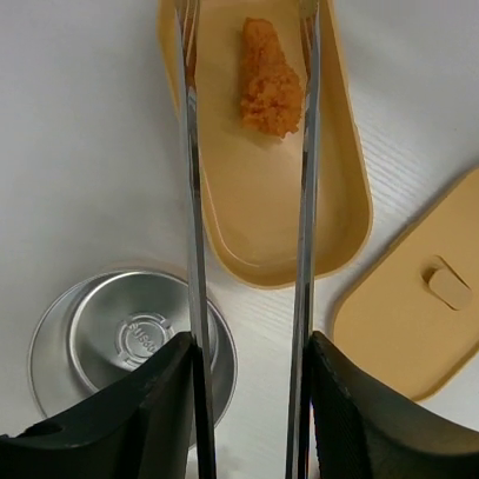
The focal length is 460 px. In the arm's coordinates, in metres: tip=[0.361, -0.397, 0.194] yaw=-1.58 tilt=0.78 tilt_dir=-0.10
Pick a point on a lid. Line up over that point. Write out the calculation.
Lid: pixel (460, 271)
Spot straight below the gripper: (229, 288)
Error right in the picture ≈ 0.166 m
Error up in the picture ≈ 0.011 m
Picture right, in the arm's axes = (cos(yaw), sin(yaw)) = (cos(-1.58), sin(-1.58)) = (-0.009, -1.000)
Picture up, in the arm's axes = (-sin(yaw), cos(yaw)) = (1.000, -0.009)
Move = error right * picture right + error up * picture up = 0.166 * (-0.009, -1.000) + 0.011 * (1.000, -0.009) = (0.010, -0.166) m
Target = tip + move = (0.361, -0.397) + (0.010, -0.166) = (0.371, -0.563) m
Distance to move = sqrt(0.010^2 + (-0.166)^2) = 0.166 m
Lined up already (within 0.02 m)? 0.166 >= 0.02, so no
